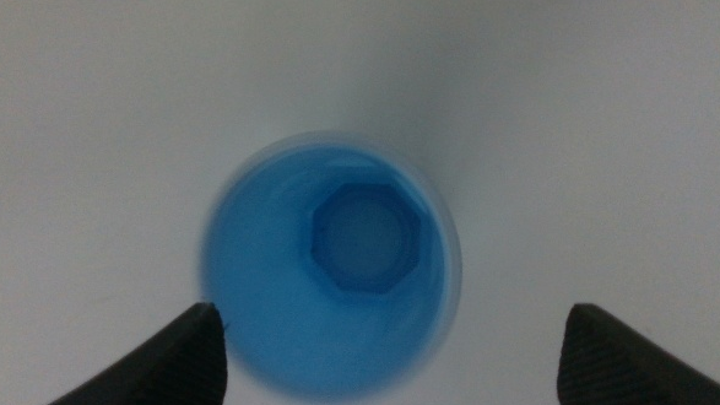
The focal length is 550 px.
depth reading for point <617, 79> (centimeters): 20
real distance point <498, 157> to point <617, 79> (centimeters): 5
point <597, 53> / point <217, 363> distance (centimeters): 17
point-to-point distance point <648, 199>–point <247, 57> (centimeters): 16
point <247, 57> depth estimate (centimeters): 22
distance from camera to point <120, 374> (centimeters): 9
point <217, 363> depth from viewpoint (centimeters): 11
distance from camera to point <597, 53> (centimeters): 21
